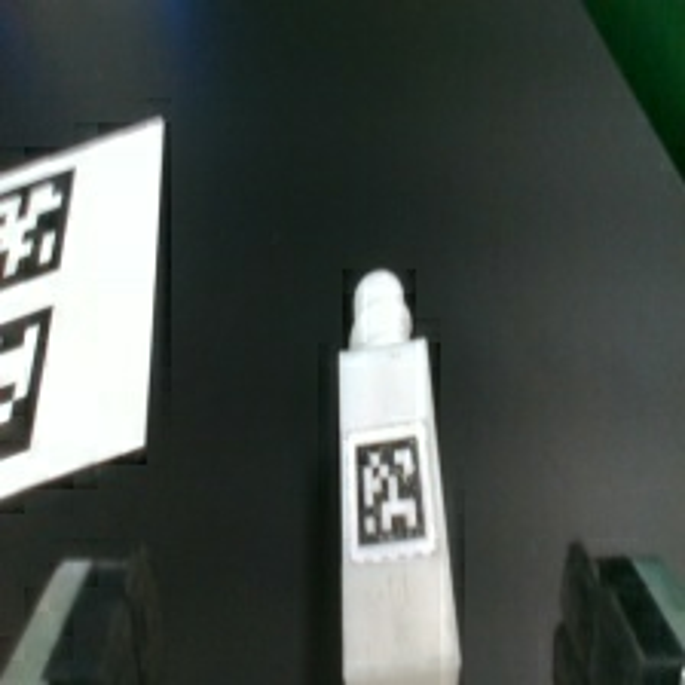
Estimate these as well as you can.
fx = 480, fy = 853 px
**What's the distance from my viewpoint to the spot at 185,93? Round it. Tell me briefly.**
The depth is 30 centimetres.

**For the spot at 353,509 and the spot at 191,188, which is farther from the camera? Tell me briefly.**
The spot at 191,188 is further away.

**How far does the camera sit from the spot at 178,191? Round it. Tell me briefly.**
Depth: 26 centimetres.

**Judge whether the spot at 90,282 lies more than 10 centimetres away from the camera. (yes/no)**
Yes.

**How far is it from the spot at 178,191 over to the spot at 90,282? Round it. Tell me briefly.**
5 centimetres

